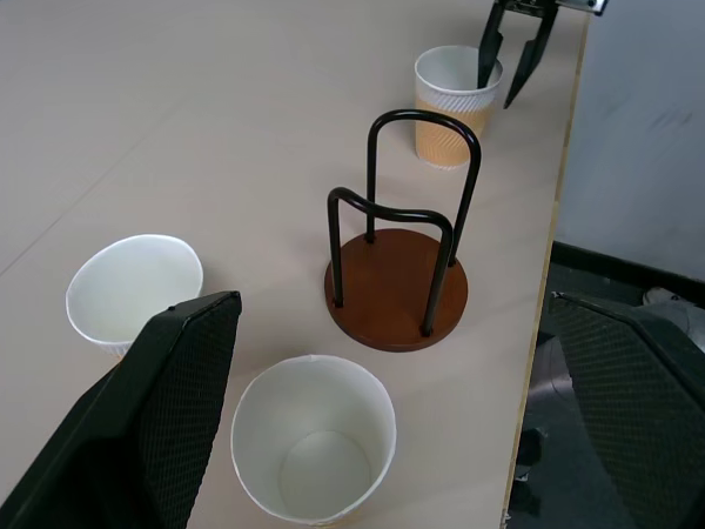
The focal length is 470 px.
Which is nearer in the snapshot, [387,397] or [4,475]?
[387,397]

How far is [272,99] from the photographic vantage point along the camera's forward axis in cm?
50.1

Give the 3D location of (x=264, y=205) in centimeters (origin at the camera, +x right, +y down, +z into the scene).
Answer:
(-7.6, -5.2, 40.3)

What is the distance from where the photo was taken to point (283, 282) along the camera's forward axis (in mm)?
353

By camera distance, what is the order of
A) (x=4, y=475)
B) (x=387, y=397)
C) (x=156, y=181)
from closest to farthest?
(x=387, y=397)
(x=4, y=475)
(x=156, y=181)

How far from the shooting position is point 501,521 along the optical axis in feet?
0.841

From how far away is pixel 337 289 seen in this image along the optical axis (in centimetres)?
31.6

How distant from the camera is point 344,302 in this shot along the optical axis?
13.15 inches

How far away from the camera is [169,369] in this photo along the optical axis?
6.7cm

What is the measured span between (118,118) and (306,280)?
308mm

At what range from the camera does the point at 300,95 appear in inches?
19.76

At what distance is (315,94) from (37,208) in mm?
294

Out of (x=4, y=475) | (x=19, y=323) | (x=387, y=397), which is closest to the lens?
(x=387, y=397)

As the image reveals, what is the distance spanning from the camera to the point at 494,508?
0.853ft

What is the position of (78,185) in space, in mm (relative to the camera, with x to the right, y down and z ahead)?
(-258, -75, 429)

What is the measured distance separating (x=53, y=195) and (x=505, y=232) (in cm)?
40.6

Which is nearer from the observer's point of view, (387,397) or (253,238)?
(387,397)

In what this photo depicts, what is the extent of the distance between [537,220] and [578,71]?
231 mm

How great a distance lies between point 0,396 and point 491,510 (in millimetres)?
325

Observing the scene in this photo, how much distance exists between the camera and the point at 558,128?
455 mm

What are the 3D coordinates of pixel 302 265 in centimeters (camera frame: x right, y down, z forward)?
(-3.9, 0.1, 36.2)

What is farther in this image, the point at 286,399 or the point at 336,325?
the point at 336,325

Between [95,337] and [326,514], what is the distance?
15.9cm
